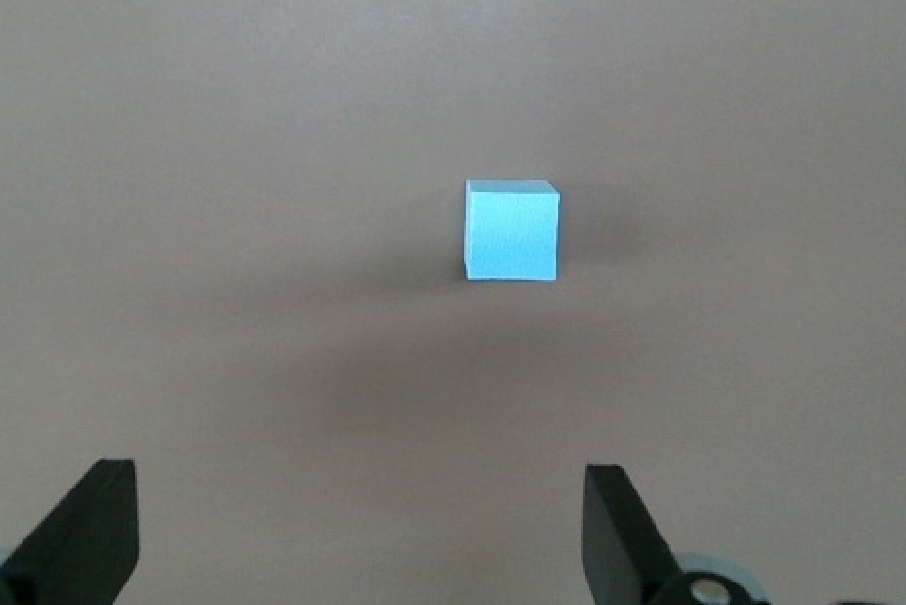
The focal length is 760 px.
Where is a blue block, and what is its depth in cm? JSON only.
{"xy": [511, 214], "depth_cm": 49.4}
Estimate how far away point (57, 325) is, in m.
0.567
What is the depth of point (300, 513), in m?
0.585
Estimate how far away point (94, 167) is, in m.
0.548
